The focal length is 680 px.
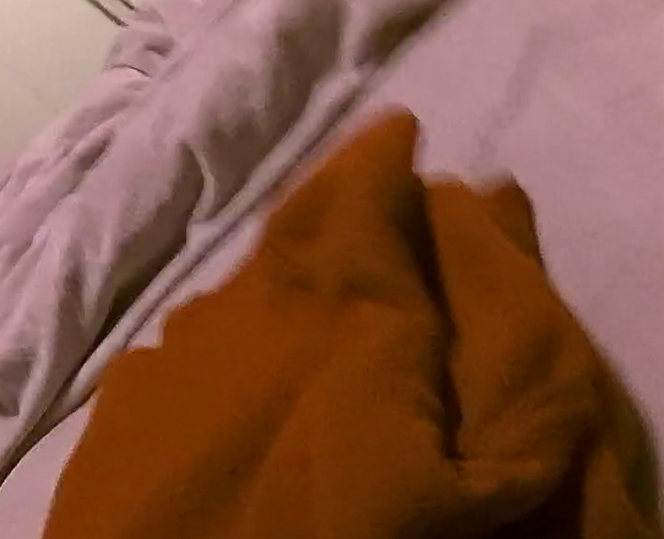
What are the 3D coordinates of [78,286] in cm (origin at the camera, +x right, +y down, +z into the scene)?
(-22.8, 0.9, 59.0)

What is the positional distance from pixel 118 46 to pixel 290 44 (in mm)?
587

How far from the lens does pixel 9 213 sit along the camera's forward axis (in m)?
0.862

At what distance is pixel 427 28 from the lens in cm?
49.2

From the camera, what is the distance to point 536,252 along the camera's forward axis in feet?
0.773

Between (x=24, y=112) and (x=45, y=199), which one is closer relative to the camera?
(x=45, y=199)

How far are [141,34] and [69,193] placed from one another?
282 mm

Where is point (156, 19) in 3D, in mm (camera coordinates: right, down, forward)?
(-259, -379, 954)

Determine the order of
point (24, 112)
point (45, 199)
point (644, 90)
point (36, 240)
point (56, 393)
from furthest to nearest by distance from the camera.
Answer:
point (24, 112)
point (45, 199)
point (36, 240)
point (56, 393)
point (644, 90)

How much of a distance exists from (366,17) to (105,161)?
0.264 meters

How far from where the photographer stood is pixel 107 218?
0.572 m

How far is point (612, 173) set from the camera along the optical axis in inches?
9.11

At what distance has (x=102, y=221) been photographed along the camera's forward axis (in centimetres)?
57.5

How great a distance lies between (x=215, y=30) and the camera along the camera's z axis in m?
0.579

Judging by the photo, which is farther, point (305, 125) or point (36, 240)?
point (36, 240)

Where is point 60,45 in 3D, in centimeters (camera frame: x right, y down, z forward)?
(-91.0, -79.1, 212.3)

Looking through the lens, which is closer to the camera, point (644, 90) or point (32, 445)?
point (644, 90)

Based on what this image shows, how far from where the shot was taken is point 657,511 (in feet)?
0.453

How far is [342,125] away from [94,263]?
0.820 ft

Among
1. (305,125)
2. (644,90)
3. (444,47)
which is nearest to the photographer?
(644,90)

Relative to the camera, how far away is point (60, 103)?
87.79 inches

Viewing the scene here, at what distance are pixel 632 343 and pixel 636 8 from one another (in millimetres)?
194

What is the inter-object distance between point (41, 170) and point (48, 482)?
0.517 metres
